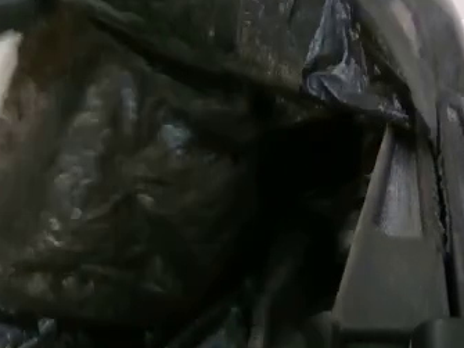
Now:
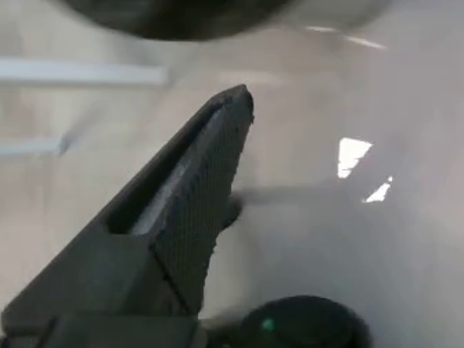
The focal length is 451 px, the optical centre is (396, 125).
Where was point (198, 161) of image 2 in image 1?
on the gripper
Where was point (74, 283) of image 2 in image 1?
on the gripper
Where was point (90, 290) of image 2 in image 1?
on the gripper
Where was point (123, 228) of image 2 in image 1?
on the gripper
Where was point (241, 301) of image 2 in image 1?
out of view
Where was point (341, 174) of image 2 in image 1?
out of view
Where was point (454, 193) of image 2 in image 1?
out of view
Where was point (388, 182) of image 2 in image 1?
out of view
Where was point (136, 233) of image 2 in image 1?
on the gripper
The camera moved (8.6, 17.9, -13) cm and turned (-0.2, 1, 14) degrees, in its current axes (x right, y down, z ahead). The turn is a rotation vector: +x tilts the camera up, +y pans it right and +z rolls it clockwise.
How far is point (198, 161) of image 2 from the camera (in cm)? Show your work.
In image 1: it moves with the camera, so can't triangulate
Depth ≈ 11.2 cm
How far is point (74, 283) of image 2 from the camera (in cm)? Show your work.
In image 1: it moves with the camera, so can't triangulate
Depth ≈ 7.8 cm
